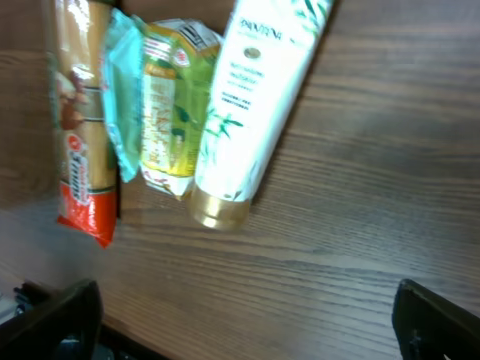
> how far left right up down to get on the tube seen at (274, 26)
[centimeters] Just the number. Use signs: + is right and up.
[1.7, 7.4]
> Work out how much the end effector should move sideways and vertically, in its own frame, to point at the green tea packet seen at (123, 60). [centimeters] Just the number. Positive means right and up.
[-9.8, 5.0]
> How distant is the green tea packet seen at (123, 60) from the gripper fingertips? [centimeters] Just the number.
22.6
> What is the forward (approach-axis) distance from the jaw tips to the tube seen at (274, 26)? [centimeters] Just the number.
15.9
